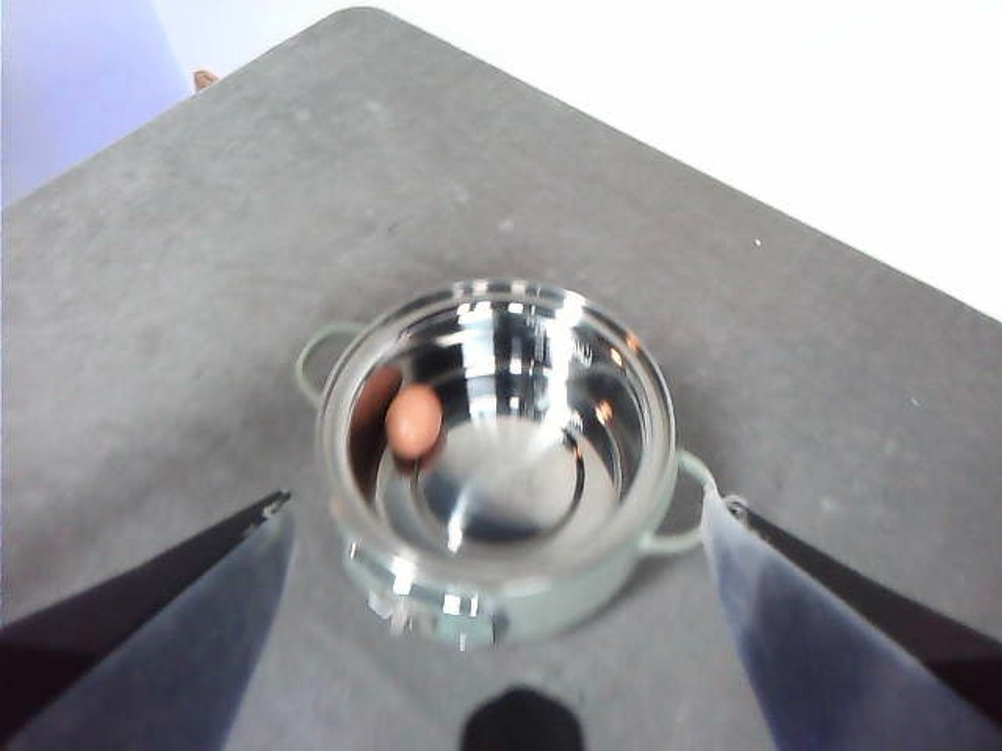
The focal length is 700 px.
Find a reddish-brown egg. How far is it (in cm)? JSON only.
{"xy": [415, 420], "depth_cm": 51.4}
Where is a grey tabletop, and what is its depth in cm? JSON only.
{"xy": [190, 266], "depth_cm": 70.2}
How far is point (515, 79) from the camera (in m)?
0.857
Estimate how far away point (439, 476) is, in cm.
55.3
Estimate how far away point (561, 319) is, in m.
0.483
